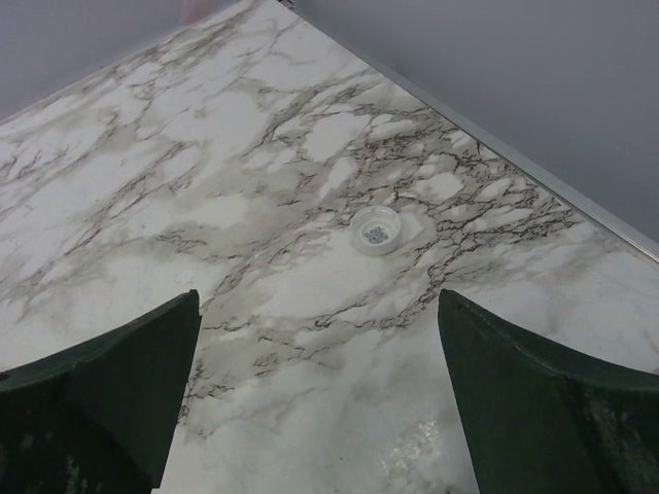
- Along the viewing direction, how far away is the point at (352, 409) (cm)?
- roughly 20.0 cm
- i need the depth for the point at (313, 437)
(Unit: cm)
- roughly 19.6 cm
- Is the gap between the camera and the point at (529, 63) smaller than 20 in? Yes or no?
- yes
